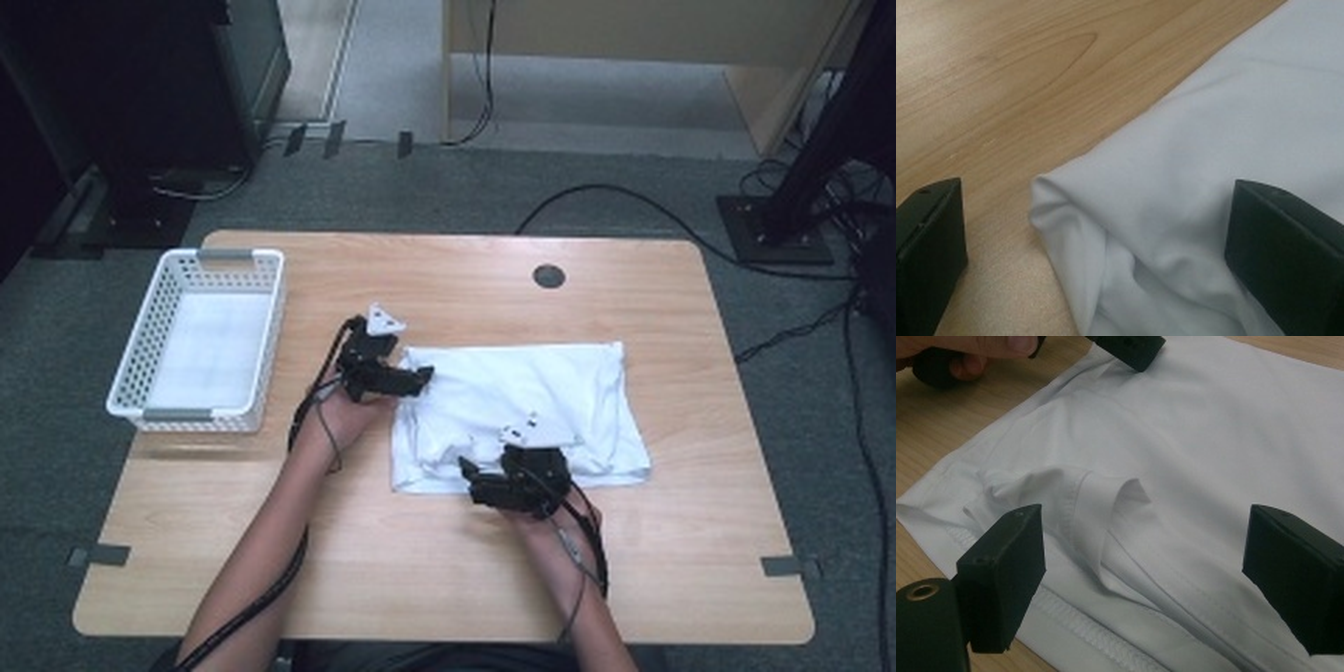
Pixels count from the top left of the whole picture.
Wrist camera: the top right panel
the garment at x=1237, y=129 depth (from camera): 11 cm
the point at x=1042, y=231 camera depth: 10 cm
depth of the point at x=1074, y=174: 9 cm
